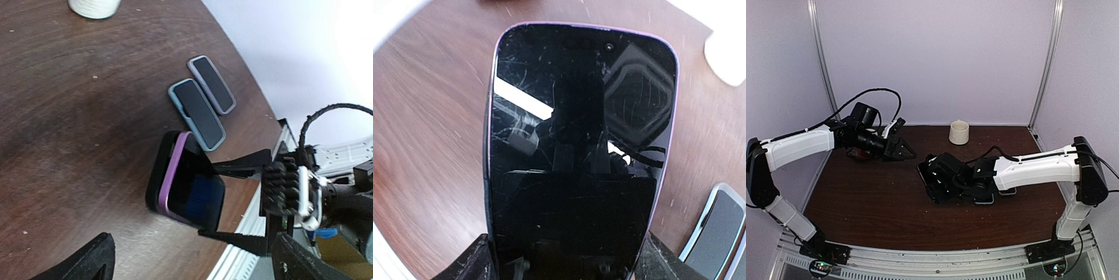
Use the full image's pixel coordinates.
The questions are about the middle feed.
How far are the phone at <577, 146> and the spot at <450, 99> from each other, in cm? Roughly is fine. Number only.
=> 24
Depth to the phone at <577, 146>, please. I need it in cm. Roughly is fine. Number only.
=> 7
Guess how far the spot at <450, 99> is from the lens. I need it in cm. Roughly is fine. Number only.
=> 24
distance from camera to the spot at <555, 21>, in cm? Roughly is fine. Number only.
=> 29
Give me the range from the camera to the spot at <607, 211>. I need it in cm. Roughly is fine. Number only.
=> 8
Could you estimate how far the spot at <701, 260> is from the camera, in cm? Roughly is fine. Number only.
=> 17
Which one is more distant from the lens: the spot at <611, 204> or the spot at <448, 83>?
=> spot at <448, 83>
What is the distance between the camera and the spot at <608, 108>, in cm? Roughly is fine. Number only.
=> 7
